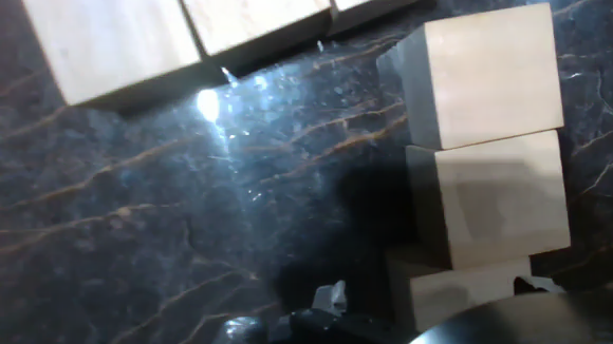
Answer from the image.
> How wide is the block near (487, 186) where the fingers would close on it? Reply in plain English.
3 inches
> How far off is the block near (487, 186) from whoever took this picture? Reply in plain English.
About 9 inches.
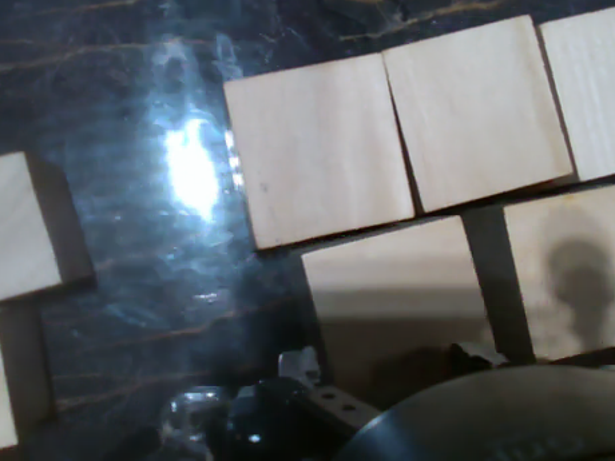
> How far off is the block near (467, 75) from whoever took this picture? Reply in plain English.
About 9 inches.
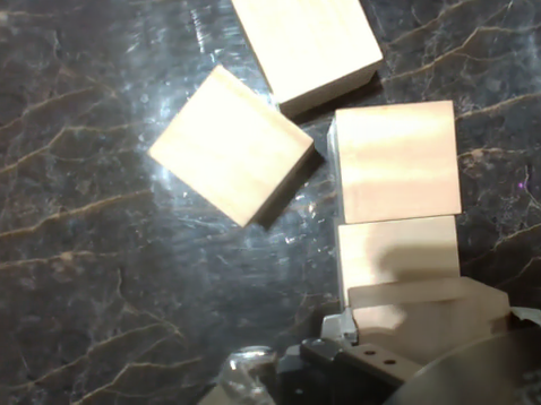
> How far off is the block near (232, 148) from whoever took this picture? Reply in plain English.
About 10 inches.
